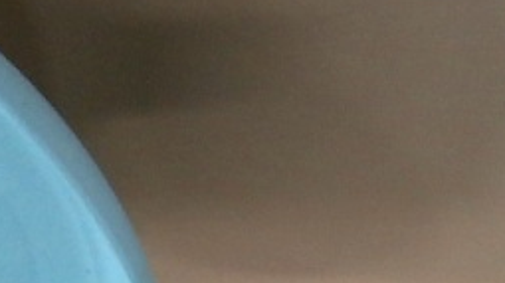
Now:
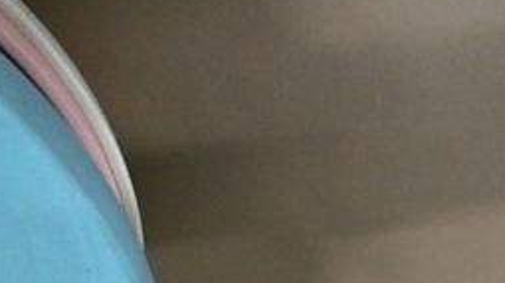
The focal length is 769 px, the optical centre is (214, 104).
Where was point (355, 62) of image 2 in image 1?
hidden
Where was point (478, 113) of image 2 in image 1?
[113, 128]
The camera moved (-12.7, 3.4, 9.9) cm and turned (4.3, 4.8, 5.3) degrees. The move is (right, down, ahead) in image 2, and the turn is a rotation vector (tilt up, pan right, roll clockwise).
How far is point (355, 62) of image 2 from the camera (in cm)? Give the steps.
In image 1: hidden, so can't triangulate
Depth ≈ 18.6 cm
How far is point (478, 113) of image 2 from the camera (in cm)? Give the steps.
In image 1: (113, 128)
Lens distortion: small
Corrected for the turn = (113, 128) rotated by (-4.3, -4.8, -5.3) degrees = (51, 199)
Shift in x = 51 − 478 = -427 px
Pixels from centre = 51 − 214 = -163 px
Depth = (focal length × move right − pixels from centre × move ahead) / shift = (769 × (-12.7) − (-163) × 9.9) / (-427) = (-9766.3 − (-1613.7)) / (-427) = -8152.6 / (-427) = 19.1 cm
